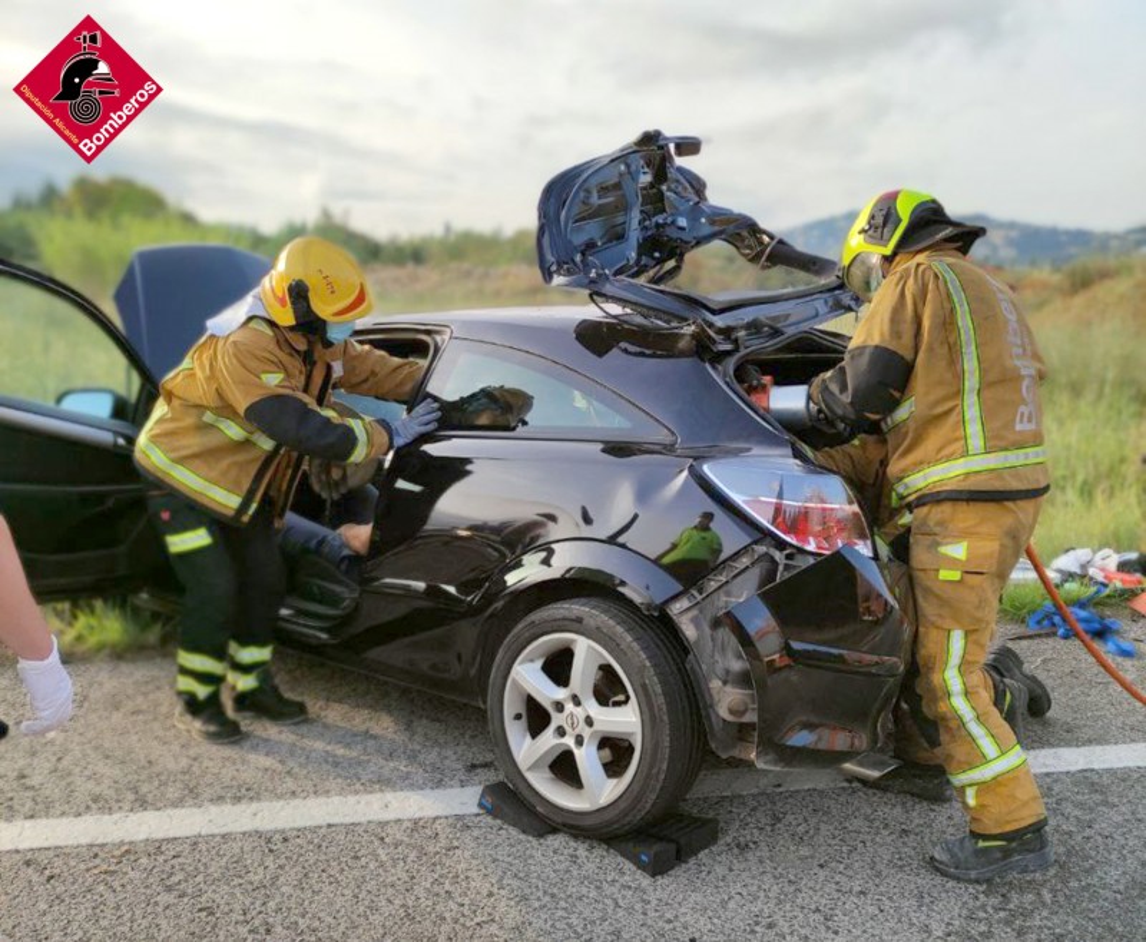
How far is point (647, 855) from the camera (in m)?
2.795
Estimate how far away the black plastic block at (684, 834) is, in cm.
290.0
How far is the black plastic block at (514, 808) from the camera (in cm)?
307.4
